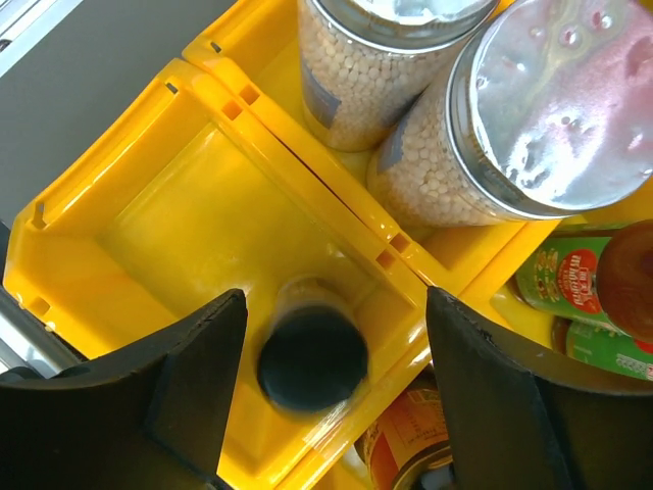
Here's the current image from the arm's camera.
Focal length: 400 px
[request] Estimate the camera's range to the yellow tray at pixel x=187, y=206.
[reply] approximately 23.6 centimeters
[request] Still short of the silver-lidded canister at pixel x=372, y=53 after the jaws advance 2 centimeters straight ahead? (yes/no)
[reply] yes
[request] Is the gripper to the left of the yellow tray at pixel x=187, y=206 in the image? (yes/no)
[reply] no
